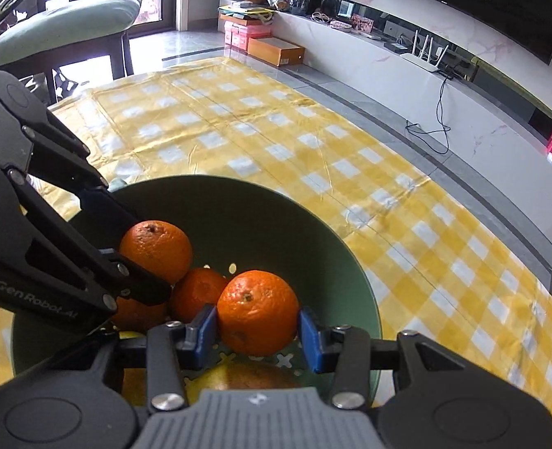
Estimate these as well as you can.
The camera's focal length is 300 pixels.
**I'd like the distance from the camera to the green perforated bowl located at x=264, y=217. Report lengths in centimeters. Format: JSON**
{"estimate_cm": 21}

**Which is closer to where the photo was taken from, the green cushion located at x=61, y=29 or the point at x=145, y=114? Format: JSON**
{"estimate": "point at x=145, y=114"}

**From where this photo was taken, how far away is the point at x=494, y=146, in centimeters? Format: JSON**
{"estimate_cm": 117}

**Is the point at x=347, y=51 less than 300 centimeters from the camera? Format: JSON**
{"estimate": true}

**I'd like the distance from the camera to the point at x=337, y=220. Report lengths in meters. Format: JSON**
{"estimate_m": 0.31}

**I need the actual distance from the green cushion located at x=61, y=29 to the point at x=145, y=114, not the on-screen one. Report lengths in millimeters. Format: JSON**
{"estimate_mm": 527}

